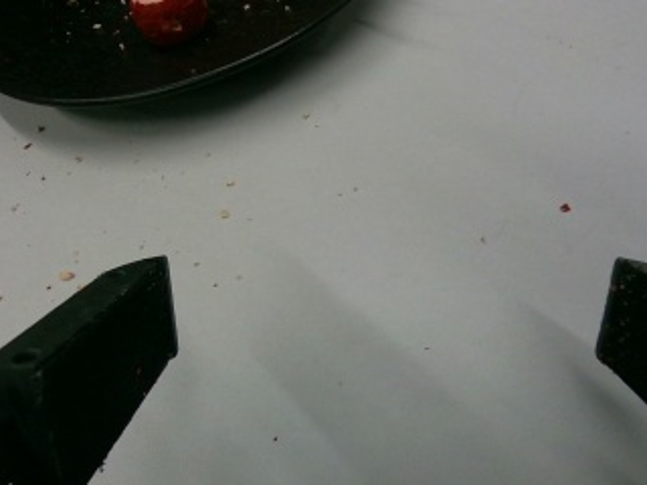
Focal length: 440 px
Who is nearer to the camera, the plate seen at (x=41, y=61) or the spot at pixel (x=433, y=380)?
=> It's the spot at pixel (x=433, y=380).
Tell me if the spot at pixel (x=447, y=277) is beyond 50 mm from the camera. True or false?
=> True
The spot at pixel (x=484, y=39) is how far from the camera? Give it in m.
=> Looks like 0.172 m.
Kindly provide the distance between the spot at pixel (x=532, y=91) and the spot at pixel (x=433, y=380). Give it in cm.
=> About 11.0 cm apart.
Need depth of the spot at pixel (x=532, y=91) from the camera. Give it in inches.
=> Around 6.0 in.
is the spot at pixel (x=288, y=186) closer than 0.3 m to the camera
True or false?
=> True
